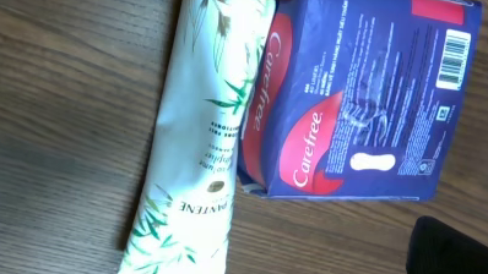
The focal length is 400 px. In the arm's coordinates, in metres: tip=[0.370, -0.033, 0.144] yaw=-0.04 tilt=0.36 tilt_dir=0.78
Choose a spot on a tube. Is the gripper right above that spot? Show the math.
Tube: pixel (177, 244)
Going straight down, the gripper lands at: (129, 107)
Error right in the image ~ 0.023 m
Error up in the image ~ -0.075 m
Image right, in the arm's axes = (cos(yaw), sin(yaw)) = (cos(-0.04), sin(-0.04)) = (0.999, -0.040)
Image up, in the arm's axes = (-sin(yaw), cos(yaw)) = (0.040, 0.999)
Move = error right * image right + error up * image up = 0.023 * (0.999, -0.040) + (-0.075) * (0.040, 0.999) = (0.020, -0.076) m
Goal = tip + move = (0.370, -0.033) + (0.020, -0.076) = (0.390, -0.109) m
Distance to move = sqrt(0.020**2 + (-0.076)**2) = 0.079 m
Lined up (within 0.02 m)? 0.079 >= 0.02, so no
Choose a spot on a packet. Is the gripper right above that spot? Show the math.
Packet: pixel (352, 116)
Going straight down, the gripper lands at: (129, 107)
Error right in the image ~ 0.111 m
Error up in the image ~ 0.002 m
Image right, in the arm's axes = (cos(yaw), sin(yaw)) = (cos(-0.04), sin(-0.04)) = (0.999, -0.040)
Image up, in the arm's axes = (-sin(yaw), cos(yaw)) = (0.040, 0.999)
Move = error right * image right + error up * image up = 0.111 * (0.999, -0.040) + 0.002 * (0.040, 0.999) = (0.111, -0.002) m
Goal = tip + move = (0.370, -0.033) + (0.111, -0.002) = (0.481, -0.035) m
Distance to move = sqrt(0.111**2 + (-0.002)**2) = 0.111 m
Lined up (within 0.02 m)? 0.111 >= 0.02, so no
